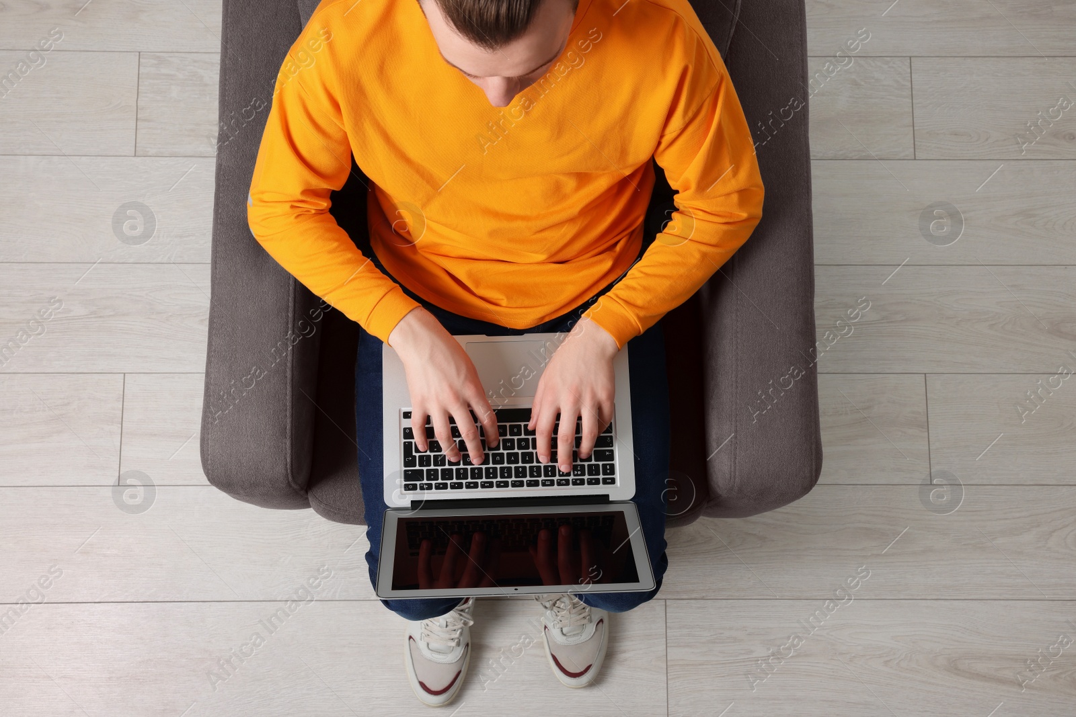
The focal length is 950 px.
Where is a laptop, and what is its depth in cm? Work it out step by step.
Location: (507, 491)
Edge pixels: (385, 464), (638, 523)
Span in pixels = sqrt((638 - 385)**2 + (523 - 464)**2) = 260 px
True span ~ 33.5 cm
Depth = focal length * true span / span in pixels = 950 * 33.5 / 260 = 122.4 cm
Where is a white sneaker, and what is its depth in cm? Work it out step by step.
Location: (439, 654)
Edge pixels: (424, 703), (467, 598)
Span in pixels = sqrt((467 - 424)**2 + (703 - 598)**2) = 113 px
True span ~ 18.7 cm
Depth = focal length * true span / span in pixels = 950 * 18.7 / 113 = 157.2 cm
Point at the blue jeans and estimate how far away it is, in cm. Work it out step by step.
Location: (643, 437)
Edge pixels: (358, 431), (668, 453)
Span in pixels = sqrt((668 - 358)**2 + (453 - 431)**2) = 311 px
True span ~ 41.4 cm
Depth = focal length * true span / span in pixels = 950 * 41.4 / 311 = 126.5 cm
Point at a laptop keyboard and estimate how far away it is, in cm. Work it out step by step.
Location: (503, 459)
Edge pixels: (403, 461), (615, 459)
Span in pixels = sqrt((615 - 403)**2 + (461 - 459)**2) = 212 px
True span ~ 27.3 cm
Depth = focal length * true span / span in pixels = 950 * 27.3 / 212 = 122.3 cm
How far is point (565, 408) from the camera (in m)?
1.189
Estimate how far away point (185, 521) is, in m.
1.641
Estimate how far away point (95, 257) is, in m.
1.705
